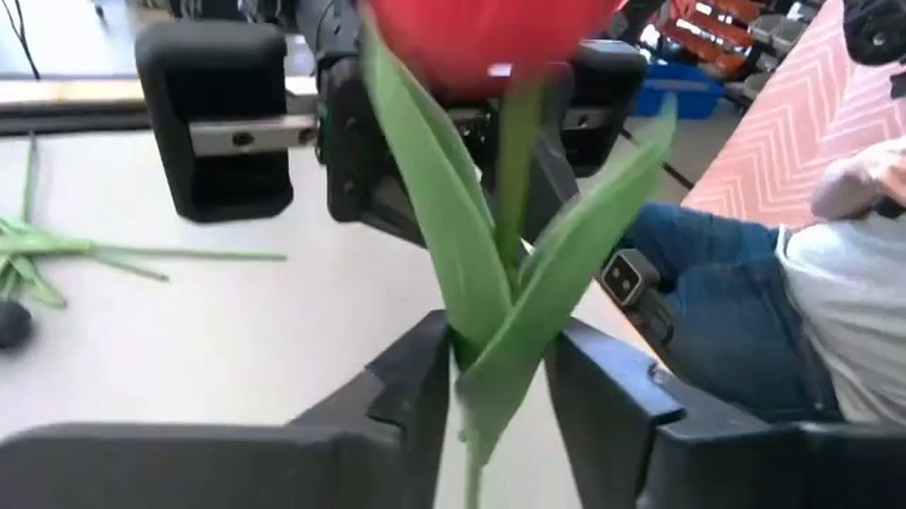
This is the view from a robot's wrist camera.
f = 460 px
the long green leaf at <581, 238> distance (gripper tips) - 3.4 centimeters.
